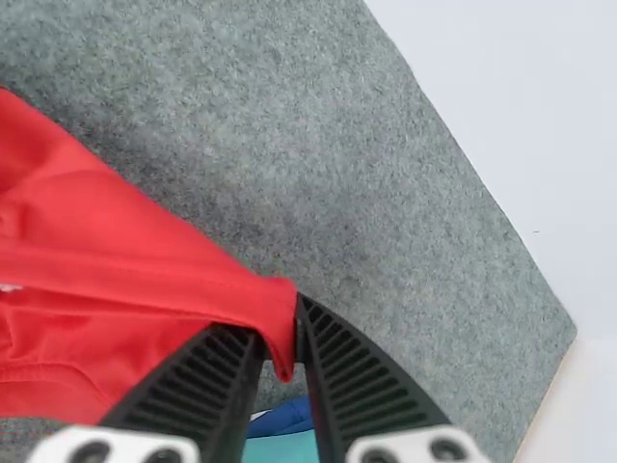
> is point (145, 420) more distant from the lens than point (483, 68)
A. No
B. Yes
A. No
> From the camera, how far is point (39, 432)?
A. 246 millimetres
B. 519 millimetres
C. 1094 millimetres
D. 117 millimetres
A. 246 millimetres
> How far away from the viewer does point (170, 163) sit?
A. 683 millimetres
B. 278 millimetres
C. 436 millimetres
B. 278 millimetres
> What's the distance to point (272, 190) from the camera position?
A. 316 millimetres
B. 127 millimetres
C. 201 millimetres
A. 316 millimetres
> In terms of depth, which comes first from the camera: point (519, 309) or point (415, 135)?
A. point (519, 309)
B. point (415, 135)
B. point (415, 135)
